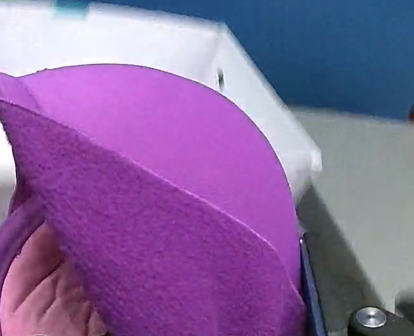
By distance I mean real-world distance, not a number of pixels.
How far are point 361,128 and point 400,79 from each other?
267 mm

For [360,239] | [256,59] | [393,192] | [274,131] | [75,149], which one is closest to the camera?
[75,149]

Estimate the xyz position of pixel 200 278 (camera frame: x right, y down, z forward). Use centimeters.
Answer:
(-0.1, 2.0, 6.7)

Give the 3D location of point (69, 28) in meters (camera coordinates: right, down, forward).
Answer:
(-0.146, -0.140, 0.367)

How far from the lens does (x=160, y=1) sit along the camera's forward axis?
0.578 m

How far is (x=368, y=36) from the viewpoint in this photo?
724mm

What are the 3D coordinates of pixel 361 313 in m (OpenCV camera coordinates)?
(0.035, 0.035, 0.081)

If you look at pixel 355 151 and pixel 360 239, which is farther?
pixel 355 151

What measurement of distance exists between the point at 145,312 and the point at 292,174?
0.247 metres

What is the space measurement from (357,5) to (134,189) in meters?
0.731

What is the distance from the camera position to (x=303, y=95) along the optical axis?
32.40 inches

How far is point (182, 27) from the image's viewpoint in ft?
1.369

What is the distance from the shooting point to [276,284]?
0.249ft

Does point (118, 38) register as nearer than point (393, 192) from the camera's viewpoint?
Yes

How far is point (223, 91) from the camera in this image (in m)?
0.449

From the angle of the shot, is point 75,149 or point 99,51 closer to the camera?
point 75,149

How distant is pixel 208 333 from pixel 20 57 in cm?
38.6

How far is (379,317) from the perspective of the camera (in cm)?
7.9

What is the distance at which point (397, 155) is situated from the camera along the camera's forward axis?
2.248ft

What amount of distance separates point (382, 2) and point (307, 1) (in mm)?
169

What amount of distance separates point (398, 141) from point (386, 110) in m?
0.244

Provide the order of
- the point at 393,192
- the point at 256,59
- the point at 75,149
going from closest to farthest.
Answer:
the point at 75,149, the point at 393,192, the point at 256,59

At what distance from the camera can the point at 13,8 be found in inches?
12.92
